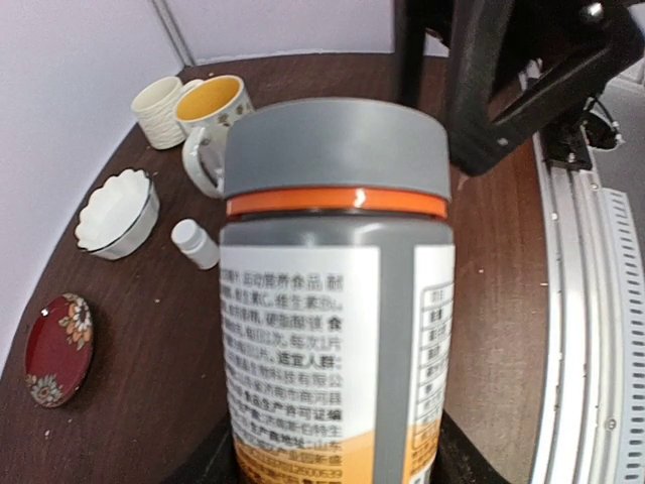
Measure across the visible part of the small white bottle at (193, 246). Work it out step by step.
Real span ~ 3.1 cm
Edges: (186, 254), (207, 233)
Apparent span = sqrt((207 - 186)**2 + (254 - 233)**2) = 30 px
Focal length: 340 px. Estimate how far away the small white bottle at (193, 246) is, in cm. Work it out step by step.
Depth = focal length * real span / apparent span = 340 * 3.1 / 30 = 35.1 cm
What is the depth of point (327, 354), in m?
0.052
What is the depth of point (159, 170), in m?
0.477
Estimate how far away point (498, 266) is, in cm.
31.0
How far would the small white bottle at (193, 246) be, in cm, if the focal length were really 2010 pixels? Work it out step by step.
Depth = focal length * real span / apparent span = 2010 * 3.1 / 30 = 207.7 cm
